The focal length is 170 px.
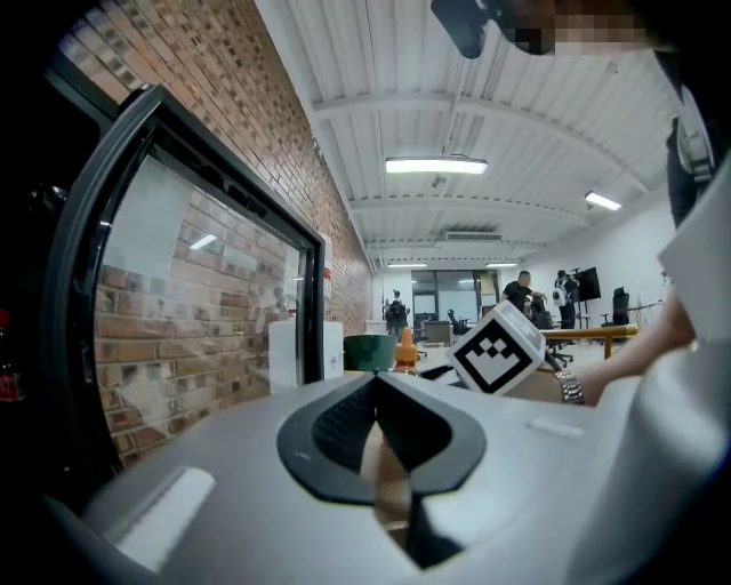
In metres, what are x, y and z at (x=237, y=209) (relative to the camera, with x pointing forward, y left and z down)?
(0.181, 0.171, -0.102)

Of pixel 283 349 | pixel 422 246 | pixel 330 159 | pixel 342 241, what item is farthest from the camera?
pixel 422 246

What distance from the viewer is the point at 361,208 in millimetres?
2833

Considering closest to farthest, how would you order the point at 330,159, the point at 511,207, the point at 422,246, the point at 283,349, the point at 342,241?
the point at 283,349
the point at 330,159
the point at 342,241
the point at 511,207
the point at 422,246

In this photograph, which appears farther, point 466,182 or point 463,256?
point 463,256

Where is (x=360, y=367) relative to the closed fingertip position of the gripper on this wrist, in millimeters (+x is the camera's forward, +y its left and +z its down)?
(1893, 120, 906)

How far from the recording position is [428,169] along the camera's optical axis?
1.659m

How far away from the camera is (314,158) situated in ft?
4.246

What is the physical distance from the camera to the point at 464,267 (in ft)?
14.058

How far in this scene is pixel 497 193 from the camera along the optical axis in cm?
242.5

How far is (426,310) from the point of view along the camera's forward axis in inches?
166.74

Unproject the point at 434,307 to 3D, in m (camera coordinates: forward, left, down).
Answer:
(4.223, -1.646, 0.486)

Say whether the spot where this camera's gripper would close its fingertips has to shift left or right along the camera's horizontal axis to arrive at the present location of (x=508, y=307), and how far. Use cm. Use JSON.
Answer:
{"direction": "right", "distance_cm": 12.6}

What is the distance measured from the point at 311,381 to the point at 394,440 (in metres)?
0.271

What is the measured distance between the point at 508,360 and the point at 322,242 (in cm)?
36.7

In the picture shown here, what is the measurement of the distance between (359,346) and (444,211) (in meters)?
2.912

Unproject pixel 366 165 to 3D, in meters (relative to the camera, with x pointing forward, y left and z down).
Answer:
(2.089, 0.048, -1.700)

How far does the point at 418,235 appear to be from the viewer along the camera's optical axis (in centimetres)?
405.1

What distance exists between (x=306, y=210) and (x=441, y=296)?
3894mm

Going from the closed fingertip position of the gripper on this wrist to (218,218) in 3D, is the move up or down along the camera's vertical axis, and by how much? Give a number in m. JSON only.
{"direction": "up", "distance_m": 0.136}

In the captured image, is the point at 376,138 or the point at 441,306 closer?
the point at 376,138

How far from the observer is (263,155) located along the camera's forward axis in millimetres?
690

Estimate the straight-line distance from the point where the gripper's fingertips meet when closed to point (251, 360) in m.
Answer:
0.208

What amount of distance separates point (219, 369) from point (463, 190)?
3.397 meters

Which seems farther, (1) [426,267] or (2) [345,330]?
(1) [426,267]

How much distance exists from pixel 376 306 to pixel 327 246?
11.683 ft

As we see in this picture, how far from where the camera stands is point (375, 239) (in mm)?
4180
